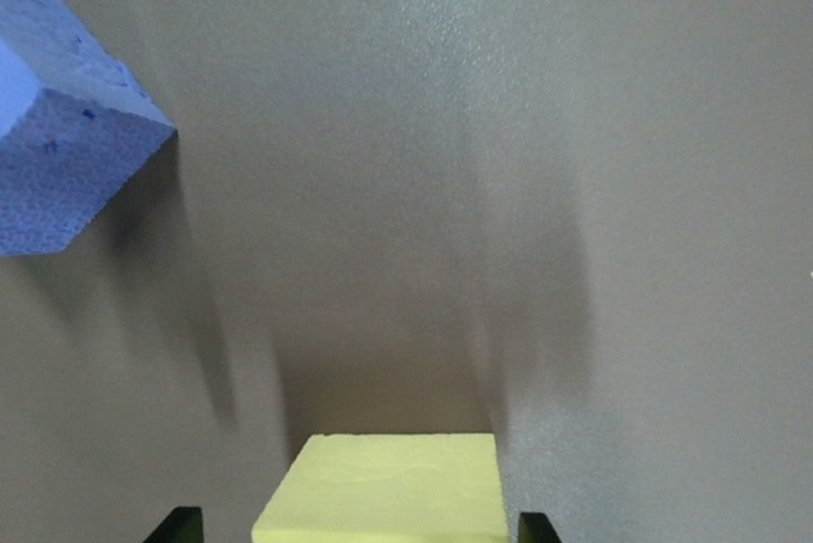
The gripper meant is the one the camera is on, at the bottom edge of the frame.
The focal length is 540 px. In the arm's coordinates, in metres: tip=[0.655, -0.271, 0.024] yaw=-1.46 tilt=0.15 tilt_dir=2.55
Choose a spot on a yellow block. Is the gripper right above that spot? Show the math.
Yellow block: at (380, 538)
Going straight down, the gripper lands at: (361, 540)
Error right in the picture ~ 0.010 m
Error up in the picture ~ 0.021 m
Picture right, in the arm's axes = (cos(yaw), sin(yaw)) = (cos(-1.46), sin(-1.46)) = (0.111, -0.994)
Picture up, in the arm's axes = (-sin(yaw), cos(yaw)) = (0.994, 0.111)
Move = error right * picture right + error up * picture up = 0.010 * (0.111, -0.994) + 0.021 * (0.994, 0.111) = (0.022, -0.008) m
Goal = tip + move = (0.655, -0.271) + (0.022, -0.008) = (0.677, -0.279) m
Distance to move = sqrt(0.022**2 + (-0.008)**2) = 0.023 m
Lined up (within 0.02 m)? 0.023 >= 0.02, so no
